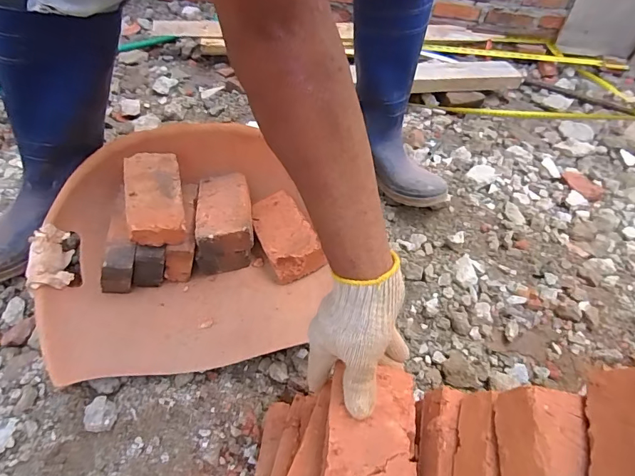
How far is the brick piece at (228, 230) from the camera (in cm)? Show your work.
Opposite edges: (223, 175), (226, 272)
Physical size ≈ 15.8 cm
Size in the image = √((226 − 223)² + (272 − 175)²) = 97 px
Focal length ≈ 410 px
Depth = focal length × physical size ÷ size in the image = 410 × 15.8 ÷ 97 = 66.8 cm
